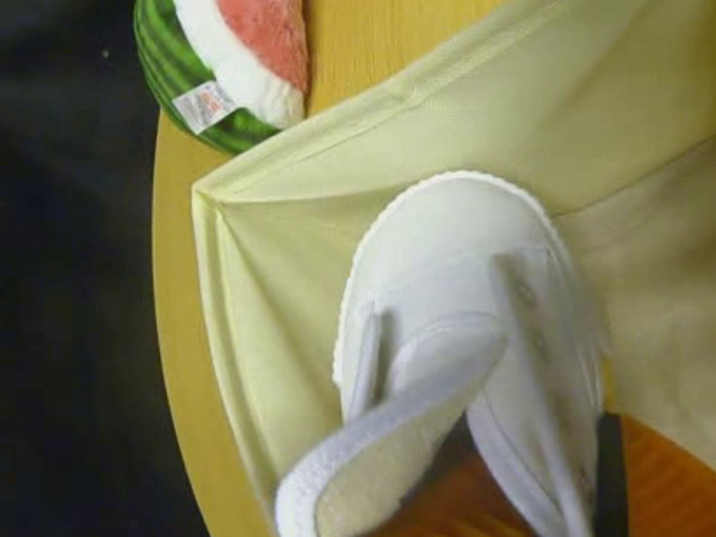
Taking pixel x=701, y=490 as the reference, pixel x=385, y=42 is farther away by 29.4 centimetres.
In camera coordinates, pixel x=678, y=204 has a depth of 24.3 centimetres.
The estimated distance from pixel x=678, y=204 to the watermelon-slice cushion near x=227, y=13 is 32.6 centimetres.
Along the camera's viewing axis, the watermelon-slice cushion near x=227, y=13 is 35.9 centimetres out.
